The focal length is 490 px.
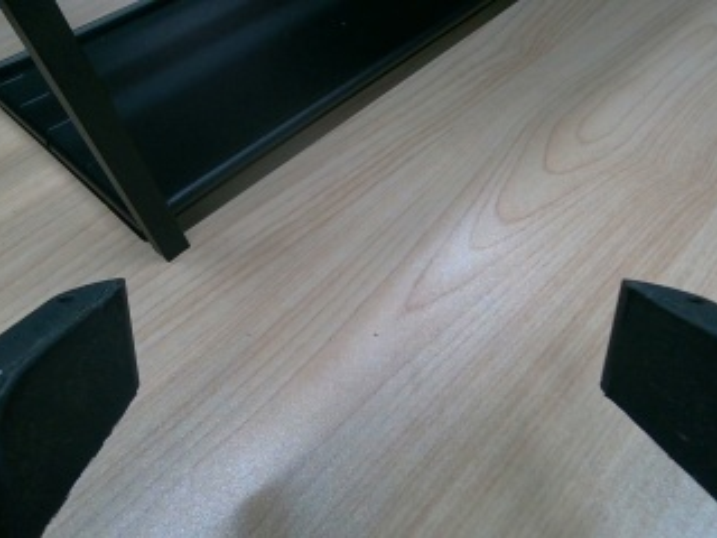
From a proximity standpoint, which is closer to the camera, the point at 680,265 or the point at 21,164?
the point at 680,265

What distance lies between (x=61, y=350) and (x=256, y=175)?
0.204 meters

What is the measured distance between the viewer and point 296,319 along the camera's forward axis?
19.5cm

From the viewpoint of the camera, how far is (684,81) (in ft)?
0.915

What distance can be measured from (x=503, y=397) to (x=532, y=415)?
0.033ft

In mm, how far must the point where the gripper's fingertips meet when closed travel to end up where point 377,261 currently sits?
100

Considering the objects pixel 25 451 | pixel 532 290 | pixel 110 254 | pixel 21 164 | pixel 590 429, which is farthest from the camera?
pixel 21 164

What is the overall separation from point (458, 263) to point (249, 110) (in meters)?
0.160

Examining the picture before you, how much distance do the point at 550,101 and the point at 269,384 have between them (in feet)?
0.725

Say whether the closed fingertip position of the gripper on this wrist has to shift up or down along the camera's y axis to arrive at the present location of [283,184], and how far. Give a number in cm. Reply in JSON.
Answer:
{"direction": "up", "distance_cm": 5.1}

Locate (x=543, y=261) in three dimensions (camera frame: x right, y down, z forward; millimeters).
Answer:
(74, -3, 203)

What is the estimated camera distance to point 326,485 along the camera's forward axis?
15.0cm

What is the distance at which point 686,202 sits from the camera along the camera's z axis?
0.217 meters

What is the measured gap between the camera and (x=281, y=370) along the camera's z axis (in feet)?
0.588

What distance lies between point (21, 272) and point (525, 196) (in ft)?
0.815

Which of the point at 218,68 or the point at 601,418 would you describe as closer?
the point at 601,418

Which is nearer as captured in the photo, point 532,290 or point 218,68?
point 532,290

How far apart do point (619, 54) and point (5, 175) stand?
0.391 meters

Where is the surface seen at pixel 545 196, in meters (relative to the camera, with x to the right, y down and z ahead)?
(0.085, -0.033, 0.229)

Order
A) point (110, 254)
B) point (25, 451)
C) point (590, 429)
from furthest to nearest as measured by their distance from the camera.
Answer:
point (110, 254), point (590, 429), point (25, 451)

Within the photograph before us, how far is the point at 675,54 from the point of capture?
0.981 ft

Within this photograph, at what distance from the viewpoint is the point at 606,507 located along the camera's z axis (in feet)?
0.460

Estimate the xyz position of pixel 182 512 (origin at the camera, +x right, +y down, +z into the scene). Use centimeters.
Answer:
(-5.5, 7.6, 14.7)

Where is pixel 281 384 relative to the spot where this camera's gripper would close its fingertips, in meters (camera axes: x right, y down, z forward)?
(-0.029, 0.036, 0.062)

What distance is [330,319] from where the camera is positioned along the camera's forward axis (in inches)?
7.60

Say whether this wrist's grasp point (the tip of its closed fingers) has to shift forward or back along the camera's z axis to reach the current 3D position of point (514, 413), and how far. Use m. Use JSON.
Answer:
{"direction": "forward", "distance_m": 0.048}

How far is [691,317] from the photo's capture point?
0.080m
